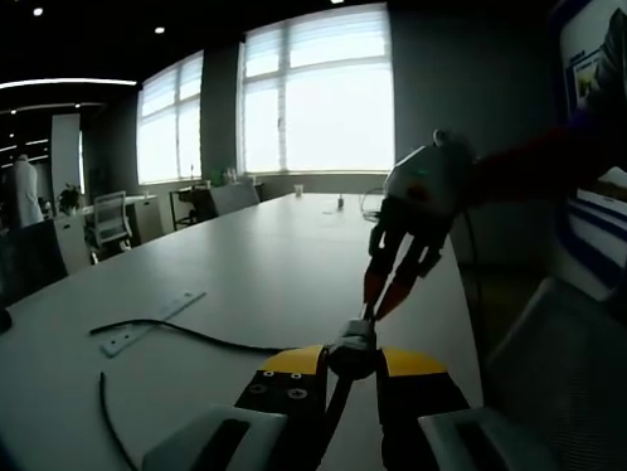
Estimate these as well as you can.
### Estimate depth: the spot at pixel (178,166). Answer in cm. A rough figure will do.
Roughly 374 cm from the viewpoint.

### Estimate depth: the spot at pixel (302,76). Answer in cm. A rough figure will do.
Roughly 252 cm from the viewpoint.

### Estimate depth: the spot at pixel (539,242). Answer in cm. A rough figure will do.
Roughly 187 cm from the viewpoint.

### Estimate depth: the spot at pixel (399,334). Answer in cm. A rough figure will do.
Roughly 41 cm from the viewpoint.

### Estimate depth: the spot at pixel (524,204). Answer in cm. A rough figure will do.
Roughly 185 cm from the viewpoint.

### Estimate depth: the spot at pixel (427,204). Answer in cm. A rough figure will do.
Roughly 23 cm from the viewpoint.

